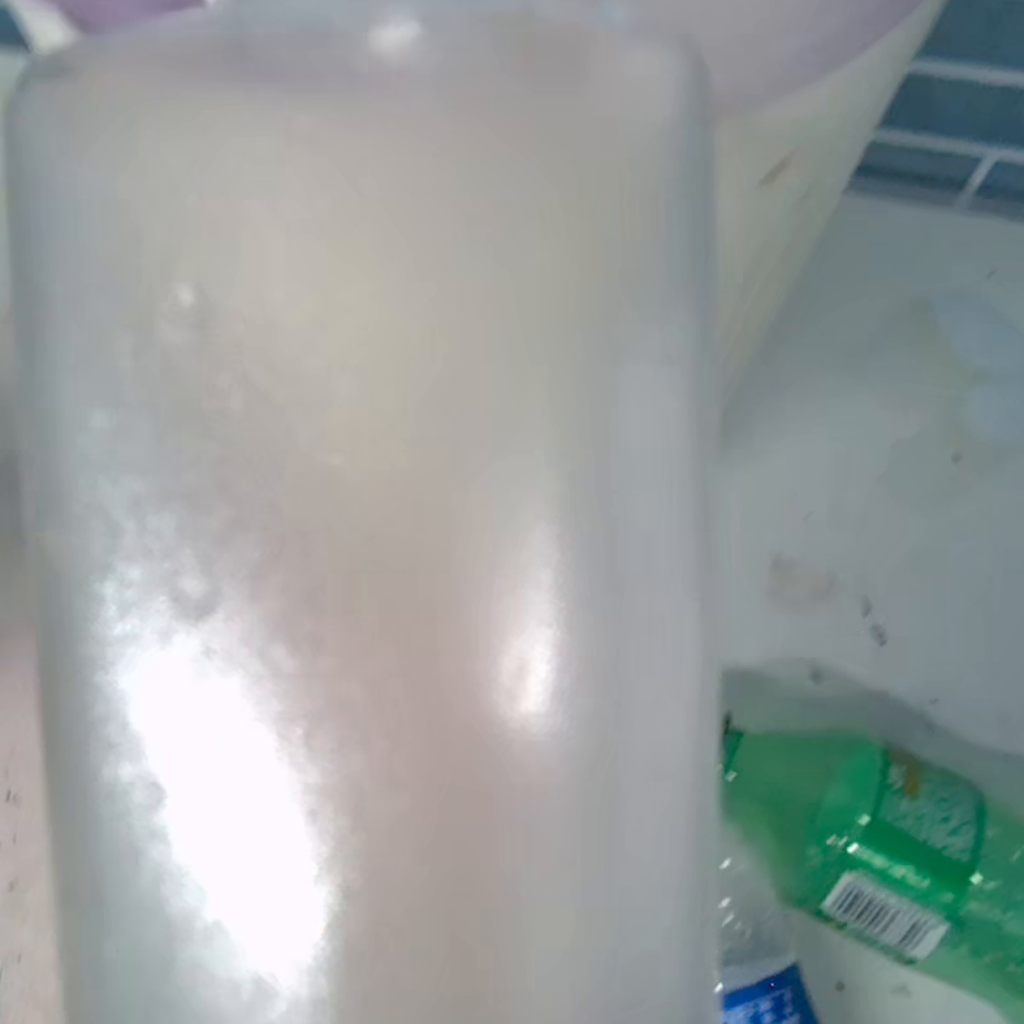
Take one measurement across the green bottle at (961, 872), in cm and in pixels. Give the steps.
Actual size ≈ 5.6 cm
Endpoints: (914, 967), (997, 801)
Size in pixels = √((997 - 914)² + (967 - 801)²) = 186 px
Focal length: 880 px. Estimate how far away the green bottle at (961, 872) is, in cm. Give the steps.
Depth = focal length × actual size / size in pixels = 880 × 5.6 / 186 = 26.5 cm
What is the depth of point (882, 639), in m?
0.365
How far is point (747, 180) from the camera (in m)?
0.185
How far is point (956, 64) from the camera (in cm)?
43.2
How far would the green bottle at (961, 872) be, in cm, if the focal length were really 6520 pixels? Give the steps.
Depth = focal length × actual size / size in pixels = 6520 × 5.6 / 186 = 196.3 cm
